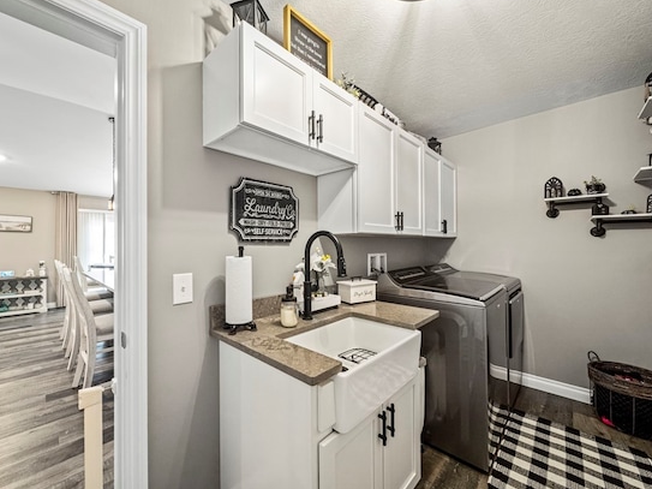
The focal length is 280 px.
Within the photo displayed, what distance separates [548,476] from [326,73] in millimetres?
2487

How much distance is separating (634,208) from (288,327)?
273cm

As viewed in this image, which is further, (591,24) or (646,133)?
(646,133)

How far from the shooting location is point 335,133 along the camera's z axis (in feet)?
4.83

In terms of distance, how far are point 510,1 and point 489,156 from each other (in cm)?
163

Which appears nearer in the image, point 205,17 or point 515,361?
point 205,17

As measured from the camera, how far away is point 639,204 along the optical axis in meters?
2.25

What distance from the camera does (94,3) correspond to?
0.92 m

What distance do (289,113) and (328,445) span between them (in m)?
1.26

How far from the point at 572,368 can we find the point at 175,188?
3.27 metres

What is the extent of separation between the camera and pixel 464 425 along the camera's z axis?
1.66 metres

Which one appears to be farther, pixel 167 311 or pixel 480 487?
pixel 480 487

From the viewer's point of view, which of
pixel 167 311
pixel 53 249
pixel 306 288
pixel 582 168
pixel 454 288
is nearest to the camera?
pixel 167 311

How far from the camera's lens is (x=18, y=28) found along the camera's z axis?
4.25 feet

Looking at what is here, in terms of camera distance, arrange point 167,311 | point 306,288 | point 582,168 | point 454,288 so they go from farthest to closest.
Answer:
point 582,168
point 454,288
point 306,288
point 167,311

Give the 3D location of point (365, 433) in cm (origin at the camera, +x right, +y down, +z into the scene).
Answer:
(15, 72, 107)

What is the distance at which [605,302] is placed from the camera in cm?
237

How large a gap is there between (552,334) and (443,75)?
234 centimetres

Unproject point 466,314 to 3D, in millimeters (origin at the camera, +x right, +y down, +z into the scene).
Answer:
(793, 400, 1654)

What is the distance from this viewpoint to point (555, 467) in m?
1.67

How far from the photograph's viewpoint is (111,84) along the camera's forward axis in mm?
1841

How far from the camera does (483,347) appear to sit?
1.60m

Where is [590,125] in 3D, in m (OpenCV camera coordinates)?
(2.10, -0.95, 2.41)
